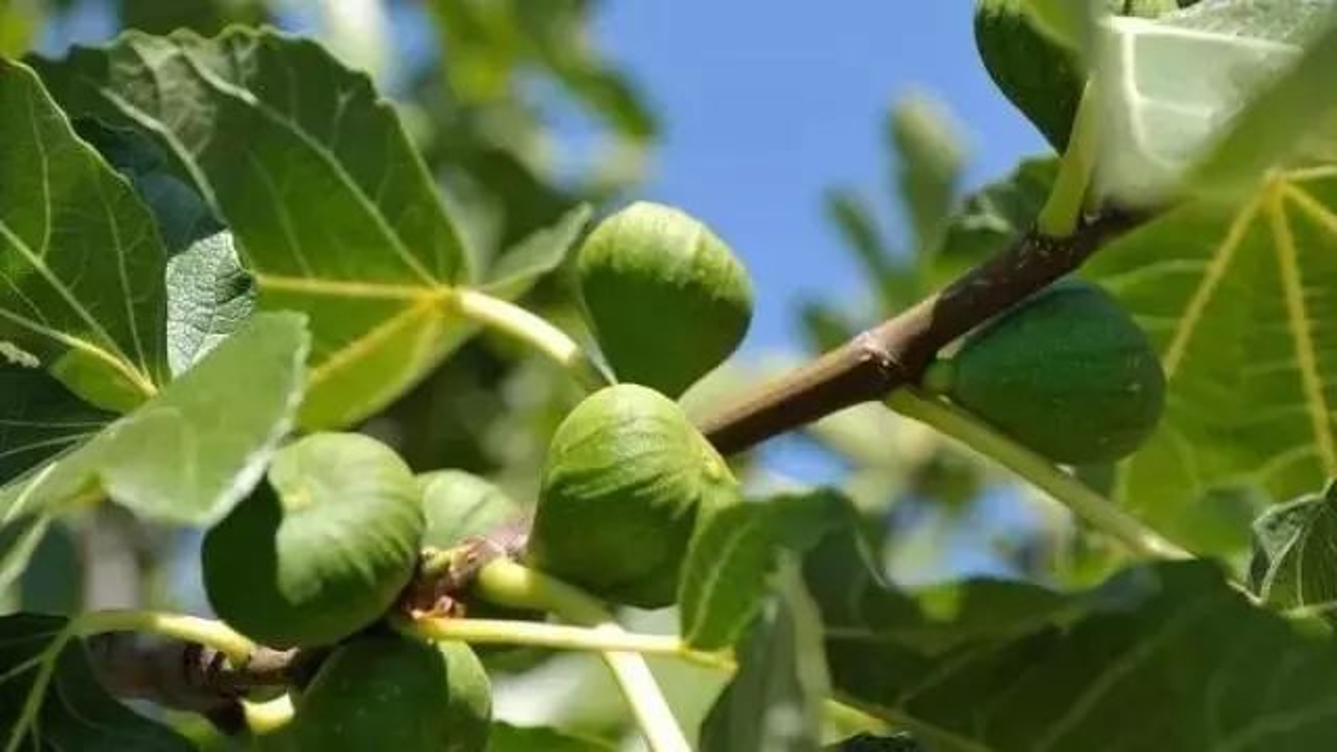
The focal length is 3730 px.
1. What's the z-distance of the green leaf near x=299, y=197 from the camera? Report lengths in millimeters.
~784 mm
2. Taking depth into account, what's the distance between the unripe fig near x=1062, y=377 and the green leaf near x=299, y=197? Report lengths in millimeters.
~196 mm
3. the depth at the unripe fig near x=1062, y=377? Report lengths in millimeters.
~661 mm
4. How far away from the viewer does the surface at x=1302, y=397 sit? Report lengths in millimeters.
~825 mm
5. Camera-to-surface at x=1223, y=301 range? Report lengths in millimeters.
~827 mm
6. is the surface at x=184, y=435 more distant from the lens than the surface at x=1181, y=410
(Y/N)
N
